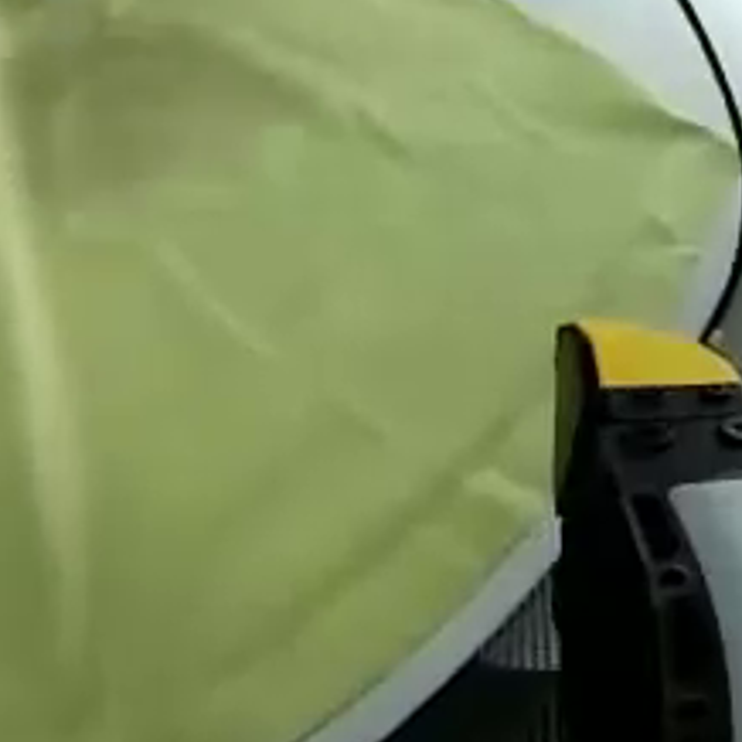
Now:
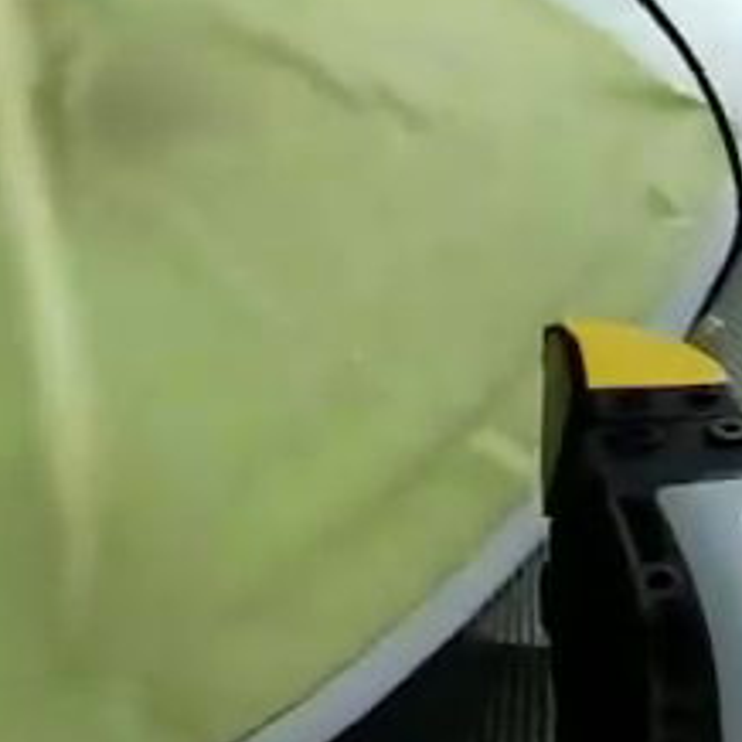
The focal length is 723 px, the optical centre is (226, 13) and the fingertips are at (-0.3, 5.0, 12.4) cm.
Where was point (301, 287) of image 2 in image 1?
[292, 323]
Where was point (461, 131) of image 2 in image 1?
[457, 160]
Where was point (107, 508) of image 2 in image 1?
[96, 544]
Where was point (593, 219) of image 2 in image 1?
[592, 248]
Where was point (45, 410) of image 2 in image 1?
[30, 445]
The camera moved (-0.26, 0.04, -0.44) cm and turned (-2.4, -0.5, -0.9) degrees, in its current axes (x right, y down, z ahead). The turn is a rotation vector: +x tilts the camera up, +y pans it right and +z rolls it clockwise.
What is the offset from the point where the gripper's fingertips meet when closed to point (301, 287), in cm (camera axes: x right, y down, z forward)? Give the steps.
In image 1: (292, 323)
Lens distortion: too large to triangulate
Depth: about 19.0 cm
Right of the camera: about 2.1 cm
Down from the camera: about 7.6 cm
Offset = (right, down, depth) - fingertips = (2.1, 7.6, 19.0) - (-0.3, 5.0, 12.4) = (2.4, 2.6, 6.6) cm
Would closing now pinch that exact spot? no
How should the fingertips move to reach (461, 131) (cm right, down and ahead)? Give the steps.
In image 1: (457, 160)
Lens distortion: small
With the camera's turn undone = (457, 160) rotated by (2.4, 0.5, 0.9) degrees = (460, 133)
Shift in y = 133 - 131 = 2 px, too small to triangulate
Depth: about 24.3 cm
Right of the camera: about 8.3 cm
Down from the camera: about 4.1 cm
Offset = (right, down, depth) - fingertips = (8.3, 4.1, 24.3) - (-0.3, 5.0, 12.4) = (8.6, -0.9, 11.9) cm
Would closing now pinch that exact spot? no
